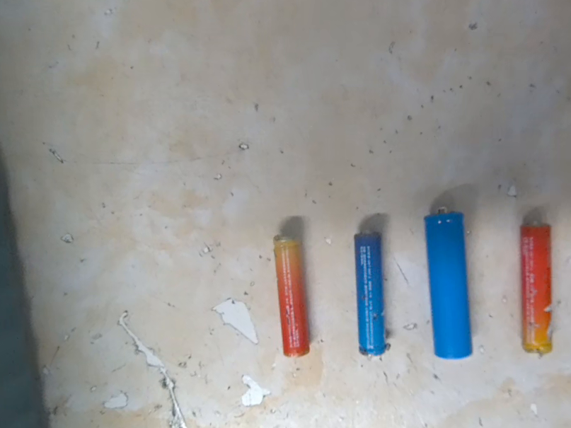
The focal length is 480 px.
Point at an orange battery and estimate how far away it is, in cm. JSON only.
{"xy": [284, 245], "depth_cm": 17.5}
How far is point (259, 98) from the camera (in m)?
0.18
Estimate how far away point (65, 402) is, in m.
0.20
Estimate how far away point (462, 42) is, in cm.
17.0
